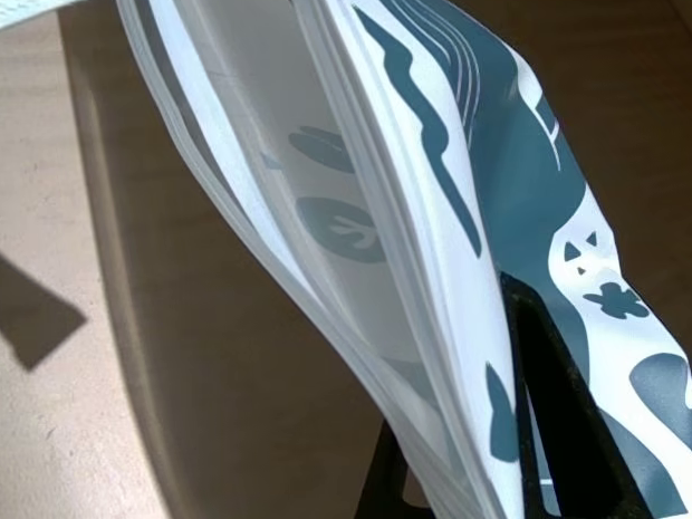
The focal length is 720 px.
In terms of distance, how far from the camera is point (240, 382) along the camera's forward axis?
0.21m

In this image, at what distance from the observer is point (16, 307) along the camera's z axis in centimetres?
20.0

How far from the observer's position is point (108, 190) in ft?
0.73

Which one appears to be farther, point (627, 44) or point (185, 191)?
point (627, 44)

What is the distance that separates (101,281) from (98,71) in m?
0.07

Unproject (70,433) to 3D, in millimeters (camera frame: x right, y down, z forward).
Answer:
(-70, 45, 190)

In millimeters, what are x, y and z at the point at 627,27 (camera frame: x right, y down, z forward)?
(135, -111, 336)

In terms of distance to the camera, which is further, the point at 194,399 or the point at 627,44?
the point at 627,44

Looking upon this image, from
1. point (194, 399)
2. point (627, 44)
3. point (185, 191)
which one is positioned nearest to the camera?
point (194, 399)

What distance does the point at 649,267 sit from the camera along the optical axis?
277mm

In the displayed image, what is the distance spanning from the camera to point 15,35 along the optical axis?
23.4 centimetres

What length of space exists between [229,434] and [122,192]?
79mm

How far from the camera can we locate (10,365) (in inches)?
7.62

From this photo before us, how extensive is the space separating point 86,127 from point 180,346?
7.4 centimetres

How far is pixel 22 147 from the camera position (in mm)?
219

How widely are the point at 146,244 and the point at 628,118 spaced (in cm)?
21.3

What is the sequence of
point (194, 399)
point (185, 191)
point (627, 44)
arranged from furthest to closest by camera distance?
point (627, 44) > point (185, 191) > point (194, 399)

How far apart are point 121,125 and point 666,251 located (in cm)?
21.1

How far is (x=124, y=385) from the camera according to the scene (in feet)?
0.65

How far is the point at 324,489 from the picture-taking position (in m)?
0.20

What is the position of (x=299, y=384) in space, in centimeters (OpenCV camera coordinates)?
(-1.3, 3.7, 21.3)

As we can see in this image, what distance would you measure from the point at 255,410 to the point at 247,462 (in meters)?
0.01
